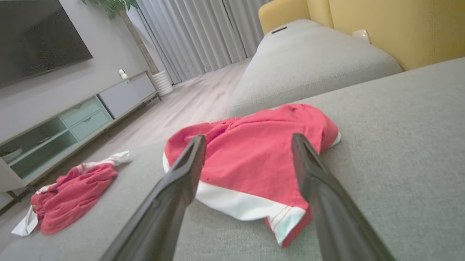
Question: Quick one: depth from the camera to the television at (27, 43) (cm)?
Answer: 193.9 cm

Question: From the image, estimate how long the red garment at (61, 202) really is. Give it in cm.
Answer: 16.8 cm

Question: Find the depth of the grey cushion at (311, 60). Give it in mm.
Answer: 737 mm

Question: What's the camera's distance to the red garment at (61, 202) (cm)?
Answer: 36.6 cm

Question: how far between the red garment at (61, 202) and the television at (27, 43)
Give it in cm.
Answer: 255.2 cm

